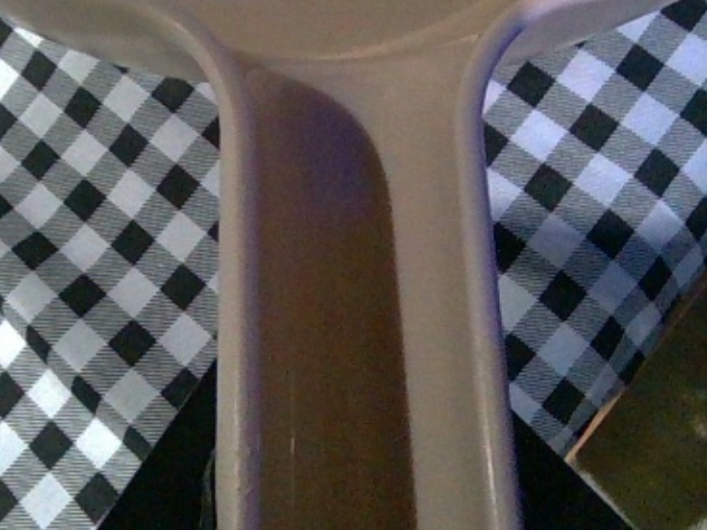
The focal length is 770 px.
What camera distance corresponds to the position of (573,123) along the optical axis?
8.19 inches

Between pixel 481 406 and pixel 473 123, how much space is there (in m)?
0.030

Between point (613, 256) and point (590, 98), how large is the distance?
1.66 inches

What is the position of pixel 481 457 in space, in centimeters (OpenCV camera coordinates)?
(1.2, 1.9, 7.8)

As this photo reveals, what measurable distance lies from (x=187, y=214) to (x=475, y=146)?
143 mm

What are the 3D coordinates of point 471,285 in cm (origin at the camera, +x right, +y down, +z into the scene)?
(1.2, 0.2, 8.2)

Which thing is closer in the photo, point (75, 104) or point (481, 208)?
point (481, 208)

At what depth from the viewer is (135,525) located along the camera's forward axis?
70mm

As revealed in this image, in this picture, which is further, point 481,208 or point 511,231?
point 511,231

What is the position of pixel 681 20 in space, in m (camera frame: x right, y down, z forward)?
(0.087, -0.066, 0.211)

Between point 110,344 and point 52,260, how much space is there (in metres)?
0.031

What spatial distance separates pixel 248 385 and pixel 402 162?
0.035m

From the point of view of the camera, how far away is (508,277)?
0.204 meters

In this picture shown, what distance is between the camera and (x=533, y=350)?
0.678 feet

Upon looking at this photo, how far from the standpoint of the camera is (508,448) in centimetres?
7.8

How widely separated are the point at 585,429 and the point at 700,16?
116mm

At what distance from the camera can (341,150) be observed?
0.319ft

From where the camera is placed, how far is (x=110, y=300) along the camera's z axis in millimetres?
210

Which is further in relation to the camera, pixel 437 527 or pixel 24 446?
pixel 24 446

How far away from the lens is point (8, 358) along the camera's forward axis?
0.701 ft

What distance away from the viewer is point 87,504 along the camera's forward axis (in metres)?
0.205
